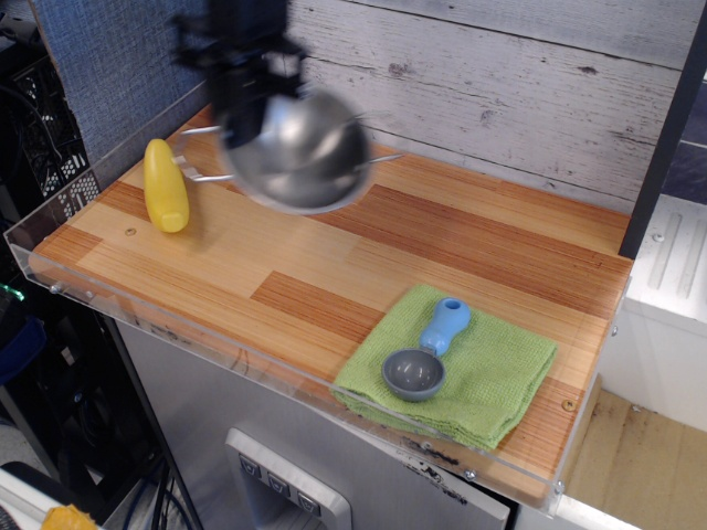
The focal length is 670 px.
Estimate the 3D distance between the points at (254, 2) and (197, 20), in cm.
5.3
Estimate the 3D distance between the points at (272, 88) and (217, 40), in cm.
4.1
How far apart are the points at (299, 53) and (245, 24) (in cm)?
3.7
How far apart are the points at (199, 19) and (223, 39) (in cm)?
4.3
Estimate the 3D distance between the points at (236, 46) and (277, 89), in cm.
3.2
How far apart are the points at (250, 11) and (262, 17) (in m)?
0.011
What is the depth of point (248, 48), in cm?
37.6
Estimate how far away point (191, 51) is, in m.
0.417
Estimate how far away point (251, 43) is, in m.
0.375
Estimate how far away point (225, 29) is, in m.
0.377
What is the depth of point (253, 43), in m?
0.375
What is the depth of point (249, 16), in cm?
37.4
